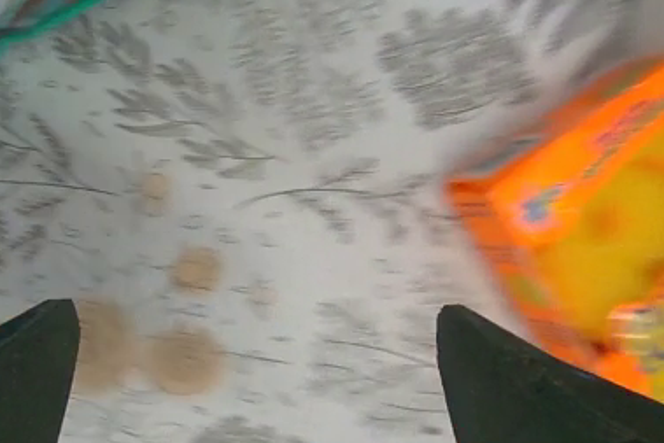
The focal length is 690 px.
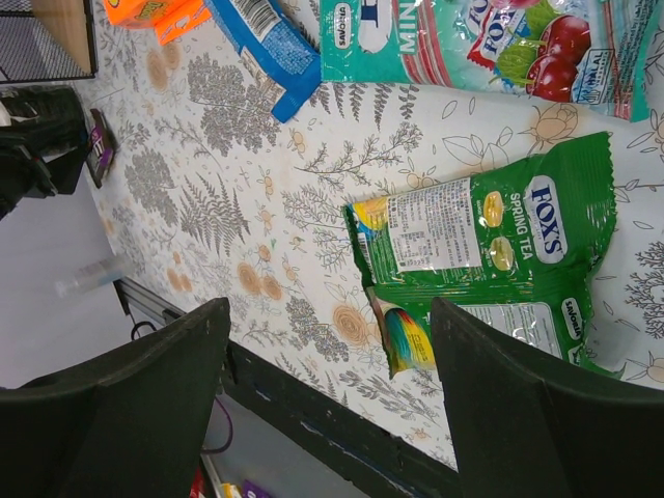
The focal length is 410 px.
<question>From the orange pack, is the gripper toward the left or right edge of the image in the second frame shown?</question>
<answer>Right.</answer>
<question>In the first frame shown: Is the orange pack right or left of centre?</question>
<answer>Right.</answer>
